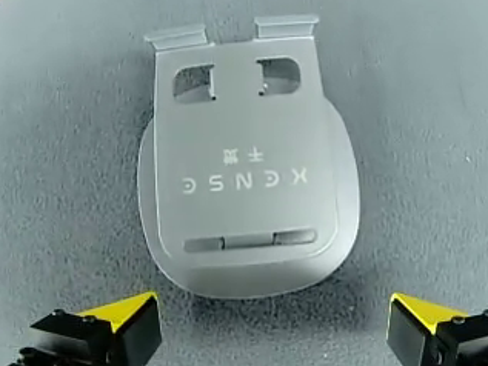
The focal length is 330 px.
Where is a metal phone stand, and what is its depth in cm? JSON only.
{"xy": [240, 185], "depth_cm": 10.3}
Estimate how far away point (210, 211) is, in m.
0.102
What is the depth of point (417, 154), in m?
0.123
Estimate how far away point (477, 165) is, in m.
0.123
